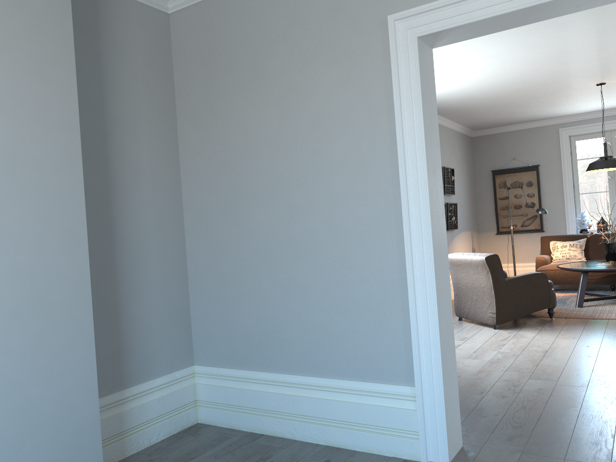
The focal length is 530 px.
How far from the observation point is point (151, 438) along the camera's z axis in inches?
122

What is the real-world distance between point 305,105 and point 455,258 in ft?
12.1

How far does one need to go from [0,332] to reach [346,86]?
1.98 m

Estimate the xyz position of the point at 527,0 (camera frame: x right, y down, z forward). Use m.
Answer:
(0.95, -0.98, 2.31)

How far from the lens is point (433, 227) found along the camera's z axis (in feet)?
8.54

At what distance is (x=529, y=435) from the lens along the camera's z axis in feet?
9.30

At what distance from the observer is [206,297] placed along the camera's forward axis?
3.40 m

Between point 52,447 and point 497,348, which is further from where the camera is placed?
point 497,348

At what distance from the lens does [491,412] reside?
3209mm

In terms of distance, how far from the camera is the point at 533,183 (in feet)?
29.6

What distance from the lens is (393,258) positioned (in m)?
2.70

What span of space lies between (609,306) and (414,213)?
4959 mm

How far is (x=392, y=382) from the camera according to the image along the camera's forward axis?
273cm

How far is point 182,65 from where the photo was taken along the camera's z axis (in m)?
3.44

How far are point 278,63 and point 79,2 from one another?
113cm

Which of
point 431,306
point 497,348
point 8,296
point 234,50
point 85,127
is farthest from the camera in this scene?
point 497,348

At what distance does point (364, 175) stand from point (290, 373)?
47.7 inches

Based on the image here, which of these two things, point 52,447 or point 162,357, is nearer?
point 52,447

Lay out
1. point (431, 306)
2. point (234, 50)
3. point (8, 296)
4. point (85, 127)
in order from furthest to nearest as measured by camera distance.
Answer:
point (234, 50), point (85, 127), point (431, 306), point (8, 296)

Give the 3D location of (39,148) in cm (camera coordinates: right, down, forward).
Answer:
(-120, -35, 238)

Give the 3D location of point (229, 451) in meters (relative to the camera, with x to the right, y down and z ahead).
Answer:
(-0.43, 1.22, 2.91)

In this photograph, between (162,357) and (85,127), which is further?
(162,357)

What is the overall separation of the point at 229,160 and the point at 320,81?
760mm
